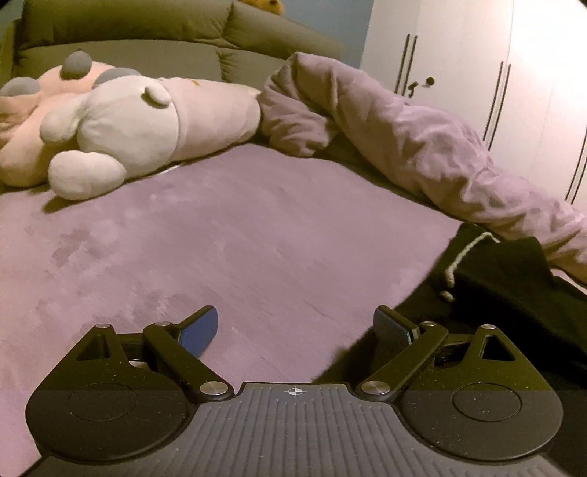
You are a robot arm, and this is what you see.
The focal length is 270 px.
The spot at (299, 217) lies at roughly 344 millimetres from the camera.
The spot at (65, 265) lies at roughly 184 millimetres from the camera.
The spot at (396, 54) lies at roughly 1799 millimetres from the camera.
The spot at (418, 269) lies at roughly 292 millimetres from the camera.
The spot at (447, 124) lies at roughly 483 millimetres from the camera.
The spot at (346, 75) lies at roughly 527 millimetres from the camera.
